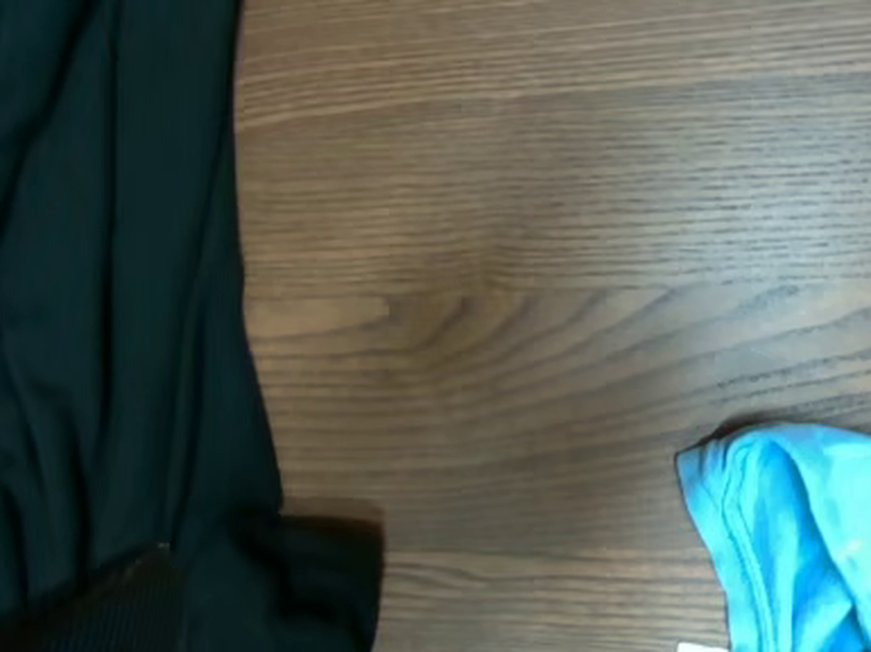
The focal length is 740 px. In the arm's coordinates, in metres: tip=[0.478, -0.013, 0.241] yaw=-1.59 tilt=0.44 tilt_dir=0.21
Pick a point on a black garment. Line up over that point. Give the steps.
Black garment: pixel (64, 422)
Going straight down, the gripper lands at: (589, 384)
Gap right in the image ~ -0.254 m
Gap up in the image ~ -0.022 m
Image right, in the arm's axes = (cos(yaw), sin(yaw)) = (cos(-1.59), sin(-1.59)) = (-0.019, -1.000)
Image up, in the arm's axes = (-sin(yaw), cos(yaw)) = (1.000, -0.019)
Move = gap right * image right + gap up * image up = -0.254 * (-0.019, -1.000) + (-0.022) * (1.000, -0.019) = (-0.017, 0.254) m
Target = tip + move = (0.478, -0.013) + (-0.017, 0.254) = (0.461, 0.241) m
Distance to move = sqrt((-0.017)**2 + 0.254**2) = 0.255 m
Lined up to begin with (within 0.02 m)? 0.255 >= 0.02, so no
